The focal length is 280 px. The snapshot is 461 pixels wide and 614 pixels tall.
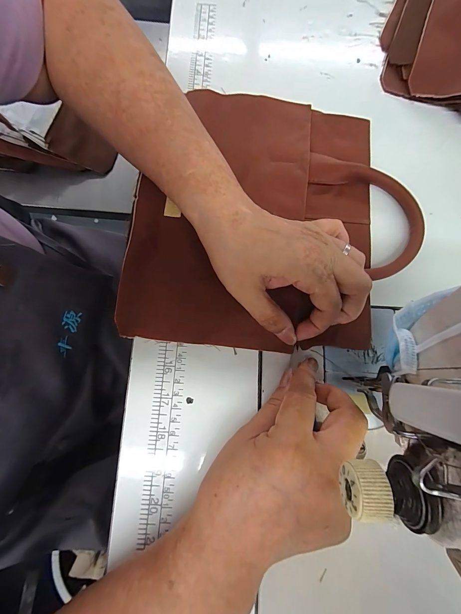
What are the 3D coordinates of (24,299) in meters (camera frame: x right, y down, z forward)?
(-0.145, -0.005, 0.195)

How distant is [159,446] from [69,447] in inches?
6.15

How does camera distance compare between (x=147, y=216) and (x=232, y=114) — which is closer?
(x=147, y=216)

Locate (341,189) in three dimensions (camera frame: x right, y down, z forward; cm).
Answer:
(10.7, -11.3, 26.7)

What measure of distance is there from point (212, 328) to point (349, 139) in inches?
9.34

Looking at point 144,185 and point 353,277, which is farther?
point 144,185

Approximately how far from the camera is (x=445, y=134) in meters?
0.314

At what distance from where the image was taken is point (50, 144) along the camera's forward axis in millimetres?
539

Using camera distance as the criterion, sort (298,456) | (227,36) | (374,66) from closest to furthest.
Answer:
1. (298,456)
2. (374,66)
3. (227,36)

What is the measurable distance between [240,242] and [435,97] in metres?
0.281

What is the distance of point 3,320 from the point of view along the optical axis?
0.598 feet

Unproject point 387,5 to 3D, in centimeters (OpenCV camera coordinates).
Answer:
(18.4, -35.3, 32.5)

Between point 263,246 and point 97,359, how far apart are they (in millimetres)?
238

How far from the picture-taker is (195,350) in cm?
23.3

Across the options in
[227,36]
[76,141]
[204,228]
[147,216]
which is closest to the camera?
[204,228]

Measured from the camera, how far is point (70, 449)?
30.8 cm

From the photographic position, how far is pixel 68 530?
34.3 centimetres

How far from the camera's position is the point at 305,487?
5.86 inches

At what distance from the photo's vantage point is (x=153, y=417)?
22.0cm

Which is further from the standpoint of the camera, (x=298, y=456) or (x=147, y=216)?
(x=147, y=216)

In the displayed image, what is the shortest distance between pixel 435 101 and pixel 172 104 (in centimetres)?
27.8

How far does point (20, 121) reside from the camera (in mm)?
509

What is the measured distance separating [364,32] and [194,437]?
1.512 ft
